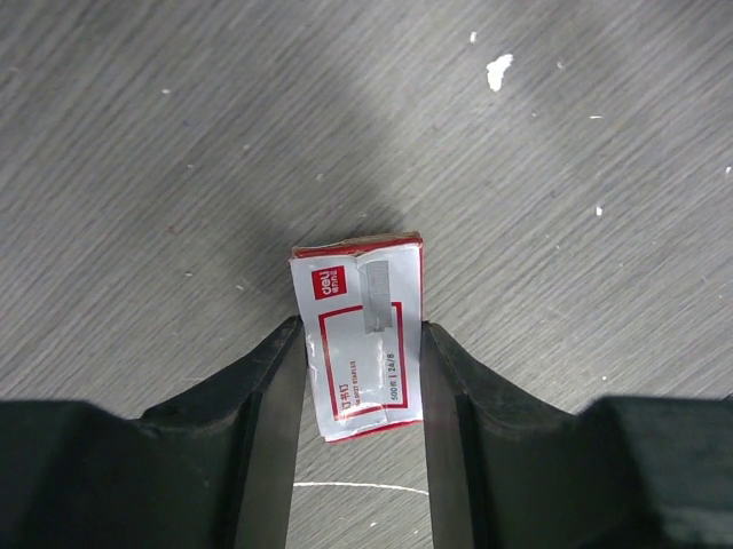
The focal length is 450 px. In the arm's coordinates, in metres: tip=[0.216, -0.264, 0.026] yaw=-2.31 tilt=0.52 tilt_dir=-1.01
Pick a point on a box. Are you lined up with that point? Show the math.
Box: at (357, 285)
Where the gripper would land: (360, 327)
Offset right in the picture ~ -0.002 m
Offset up in the picture ~ 0.018 m
Picture right, in the arm's axes = (cos(yaw), sin(yaw)) = (cos(-2.31), sin(-2.31)) = (-0.674, -0.739)
Picture up, in the arm's axes = (-sin(yaw), cos(yaw)) = (0.739, -0.674)
Move = offset right * picture right + offset up * picture up = -0.002 * (-0.674, -0.739) + 0.018 * (0.739, -0.674) = (0.015, -0.011) m
Target = tip + move = (0.216, -0.264) + (0.015, -0.011) = (0.231, -0.275) m
Length of the move = sqrt(0.015**2 + (-0.011)**2) = 0.019 m
Lined up (within 0.02 m)? 0.019 < 0.02, so yes
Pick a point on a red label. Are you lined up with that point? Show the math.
Red label: at (329, 280)
Where the gripper would land: (360, 327)
Offset right in the picture ~ -0.010 m
Offset up in the picture ~ 0.020 m
Picture right, in the arm's axes = (cos(yaw), sin(yaw)) = (cos(-2.31), sin(-2.31)) = (-0.674, -0.739)
Picture up, in the arm's axes = (-sin(yaw), cos(yaw)) = (0.739, -0.674)
Move = offset right * picture right + offset up * picture up = -0.010 * (-0.674, -0.739) + 0.020 * (0.739, -0.674) = (0.022, -0.006) m
Target = tip + move = (0.216, -0.264) + (0.022, -0.006) = (0.238, -0.270) m
Length of the move = sqrt(0.022**2 + (-0.006)**2) = 0.023 m
Lined up (within 0.02 m)? 0.023 >= 0.02, so no
